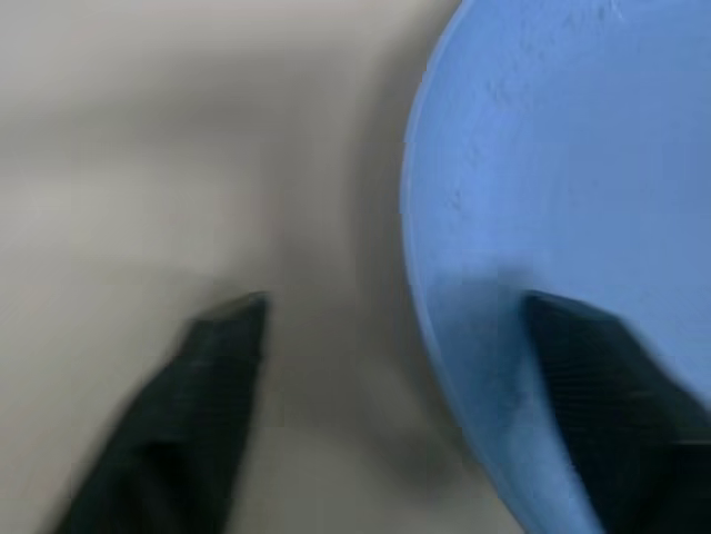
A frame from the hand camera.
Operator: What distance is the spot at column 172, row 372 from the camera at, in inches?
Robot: 2.7 in.
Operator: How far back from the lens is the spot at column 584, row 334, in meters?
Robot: 0.078 m.
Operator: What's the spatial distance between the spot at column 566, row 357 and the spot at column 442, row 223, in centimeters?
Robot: 4.0 cm.
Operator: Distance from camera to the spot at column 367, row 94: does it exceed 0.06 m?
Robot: Yes.
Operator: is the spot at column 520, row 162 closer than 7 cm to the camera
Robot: No.
